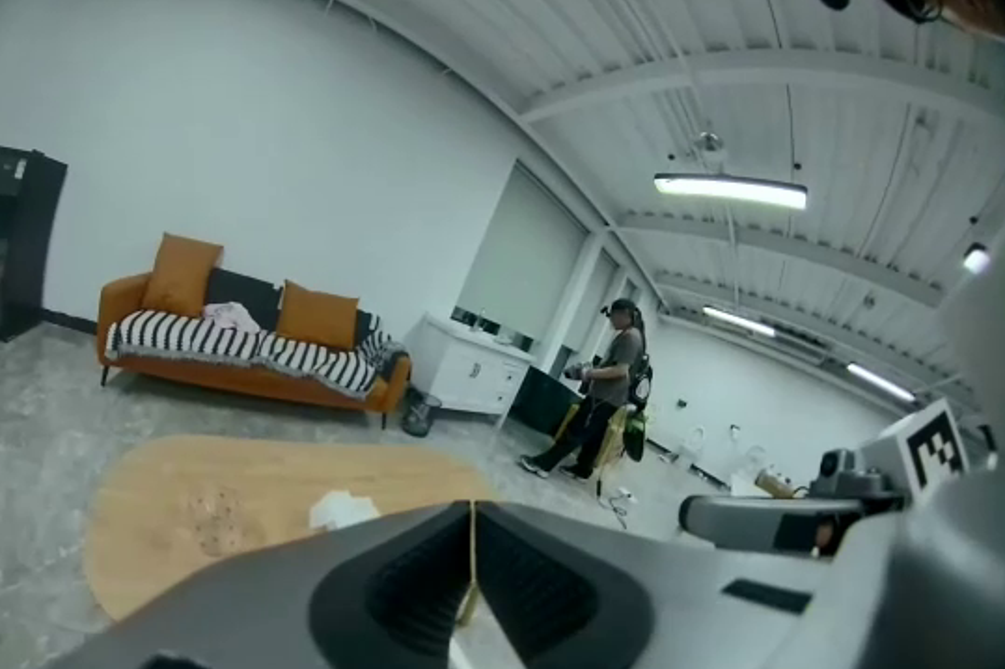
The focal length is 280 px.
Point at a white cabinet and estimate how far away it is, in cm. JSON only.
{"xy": [468, 379], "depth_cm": 230.5}
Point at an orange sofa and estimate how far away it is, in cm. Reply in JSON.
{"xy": [263, 381], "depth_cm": 123.2}
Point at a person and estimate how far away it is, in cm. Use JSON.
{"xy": [599, 394], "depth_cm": 218.4}
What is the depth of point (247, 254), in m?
1.46
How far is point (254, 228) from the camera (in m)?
1.43
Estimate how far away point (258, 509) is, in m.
0.43
